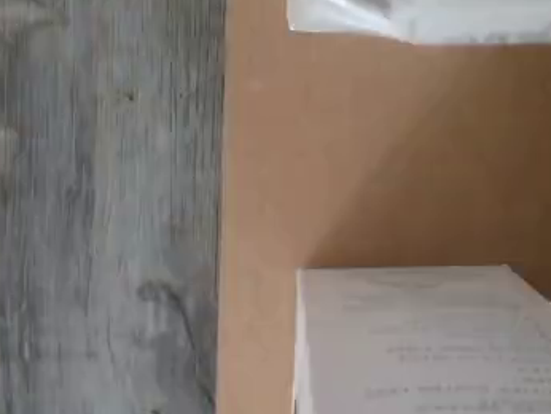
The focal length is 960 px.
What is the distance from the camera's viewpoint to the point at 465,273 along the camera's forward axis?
285 millimetres

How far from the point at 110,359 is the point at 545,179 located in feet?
0.587

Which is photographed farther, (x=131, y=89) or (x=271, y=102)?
(x=131, y=89)

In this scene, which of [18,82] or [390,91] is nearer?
[390,91]

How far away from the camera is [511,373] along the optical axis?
19.0 cm

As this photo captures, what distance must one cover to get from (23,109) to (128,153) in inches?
1.62

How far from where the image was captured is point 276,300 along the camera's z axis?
0.977 ft

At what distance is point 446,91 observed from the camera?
28.7cm

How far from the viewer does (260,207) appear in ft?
0.961

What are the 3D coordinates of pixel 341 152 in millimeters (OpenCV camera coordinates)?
(20, -17, 290)

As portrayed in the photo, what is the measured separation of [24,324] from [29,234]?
0.034 m

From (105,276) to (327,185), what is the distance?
11.4 cm

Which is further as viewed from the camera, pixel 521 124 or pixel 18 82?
pixel 18 82

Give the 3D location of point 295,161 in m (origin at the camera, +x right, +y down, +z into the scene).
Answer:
(0.006, -0.014, 0.291)

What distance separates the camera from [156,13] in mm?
352

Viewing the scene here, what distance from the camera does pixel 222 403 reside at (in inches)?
11.94

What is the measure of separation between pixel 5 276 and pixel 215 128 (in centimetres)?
9.6

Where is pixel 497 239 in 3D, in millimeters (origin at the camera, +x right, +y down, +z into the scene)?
(68, 10, 294)

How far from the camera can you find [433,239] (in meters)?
0.294

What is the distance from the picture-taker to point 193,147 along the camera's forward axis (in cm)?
36.0

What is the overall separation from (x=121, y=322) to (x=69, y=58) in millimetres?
101
